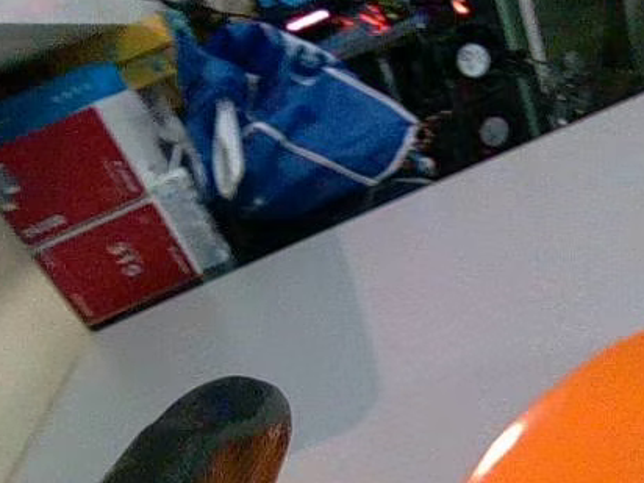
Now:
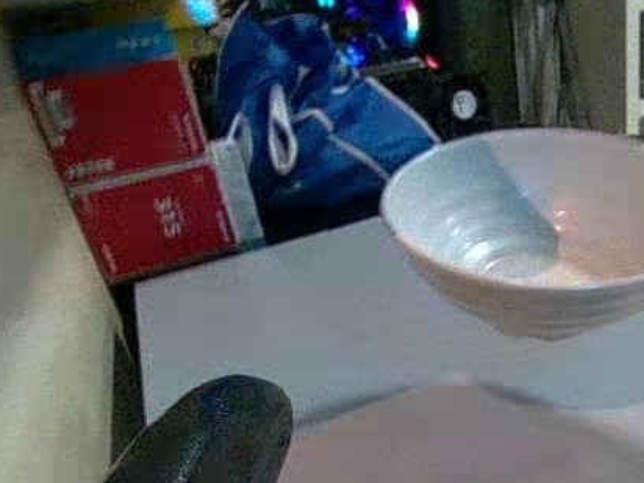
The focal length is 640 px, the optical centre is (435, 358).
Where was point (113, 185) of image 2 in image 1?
[67, 238]
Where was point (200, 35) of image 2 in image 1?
[159, 57]
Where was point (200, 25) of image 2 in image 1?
[155, 49]
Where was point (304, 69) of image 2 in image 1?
[252, 77]
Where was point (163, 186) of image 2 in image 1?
[113, 231]
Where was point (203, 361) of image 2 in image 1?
[64, 445]
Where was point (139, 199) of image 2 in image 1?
[94, 247]
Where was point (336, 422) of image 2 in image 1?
out of view
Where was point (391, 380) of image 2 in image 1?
out of view
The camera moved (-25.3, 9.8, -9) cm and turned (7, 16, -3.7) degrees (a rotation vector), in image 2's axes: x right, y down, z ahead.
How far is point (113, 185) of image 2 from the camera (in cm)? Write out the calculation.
In image 1: (67, 238)
Lens distortion: small
Without the rotation = (67, 238) rotated by (-7, -16, 3.7) degrees = (-204, 264)
Parallax in x = -204 - 113 = -317 px
Pixels from centre = -204 - 435 = -639 px
Depth = (focal length * move right - pixels from centre * move ahead) / parallax = (640 * (-25.3) - (-639) * (-9)) / (-317) = (-16192 - 5751) / (-317) = -21943 / (-317) = 69.2 cm
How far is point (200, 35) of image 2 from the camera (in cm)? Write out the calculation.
In image 1: (159, 57)
Lens distortion: small
Without the rotation = (159, 57) rotated by (-7, -16, 3.7) degrees = (-43, 81)
Parallax in x = -43 - 200 = -243 px
Pixels from centre = -43 - 435 = -478 px
Depth = (focal length * move right - pixels from centre * move ahead) / parallax = (640 * (-25.3) - (-478) * (-9)) / (-243) = (-16192 - 4302) / (-243) = -20494 / (-243) = 84.3 cm
